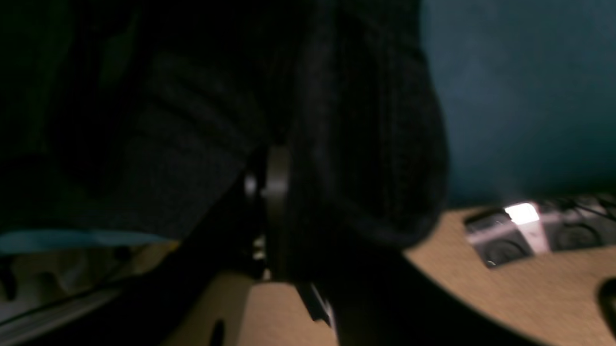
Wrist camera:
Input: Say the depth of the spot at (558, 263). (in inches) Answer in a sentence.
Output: The range from the camera to the spot at (558, 263) is 26.7 inches.
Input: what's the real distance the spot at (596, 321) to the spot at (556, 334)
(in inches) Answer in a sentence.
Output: The distance of the spot at (596, 321) from the spot at (556, 334) is about 3.1 inches.
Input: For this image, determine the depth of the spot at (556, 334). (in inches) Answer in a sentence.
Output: The scene depth at the spot at (556, 334) is 27.3 inches.
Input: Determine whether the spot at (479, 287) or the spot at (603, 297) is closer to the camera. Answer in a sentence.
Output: In the comparison between the spot at (479, 287) and the spot at (603, 297), the closer to the camera is the spot at (603, 297).
